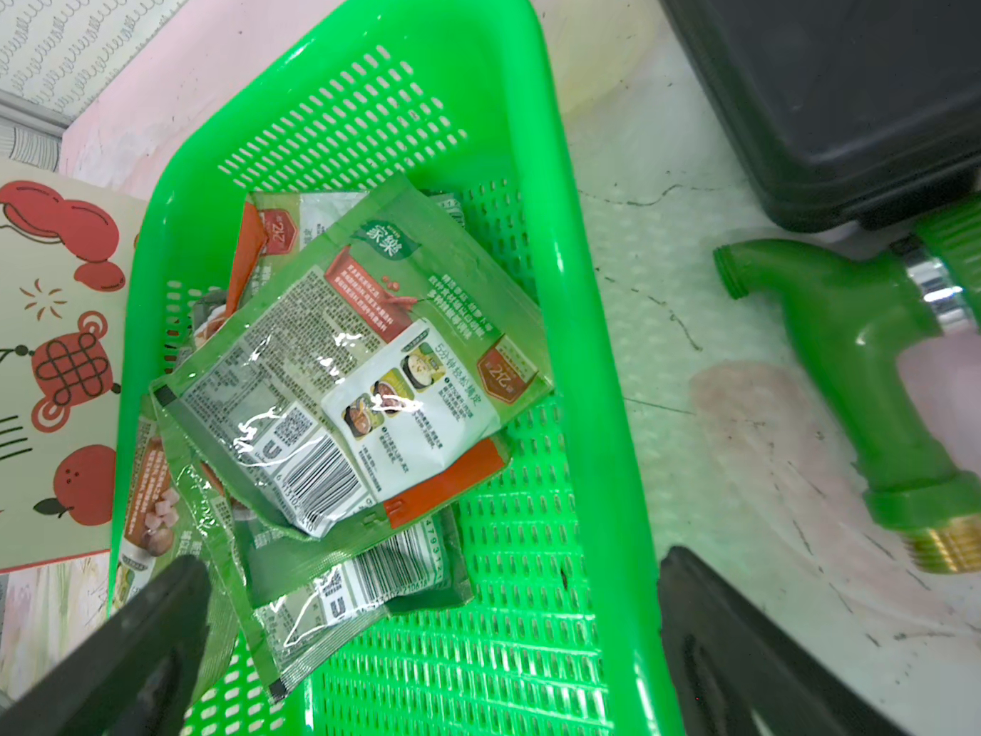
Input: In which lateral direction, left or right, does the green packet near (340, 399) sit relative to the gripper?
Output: left
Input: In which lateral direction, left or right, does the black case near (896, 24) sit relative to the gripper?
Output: right
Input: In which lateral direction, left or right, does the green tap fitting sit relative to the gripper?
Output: right
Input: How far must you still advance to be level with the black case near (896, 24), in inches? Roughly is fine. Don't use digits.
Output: three inches
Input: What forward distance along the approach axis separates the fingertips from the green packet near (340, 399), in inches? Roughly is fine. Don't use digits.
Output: five inches
